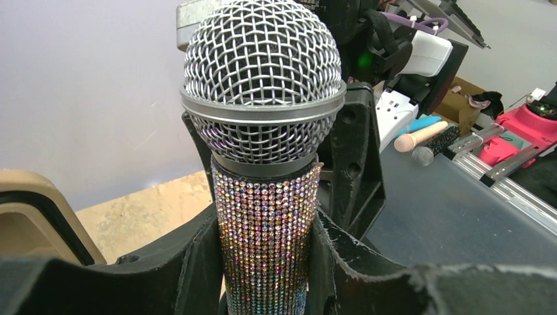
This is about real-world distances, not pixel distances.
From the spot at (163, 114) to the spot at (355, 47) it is 451 millimetres.
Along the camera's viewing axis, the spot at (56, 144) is 499 millimetres out.
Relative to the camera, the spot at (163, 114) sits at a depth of 578 millimetres.
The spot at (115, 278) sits 41 millimetres from the camera.
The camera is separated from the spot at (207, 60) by 77 millimetres.
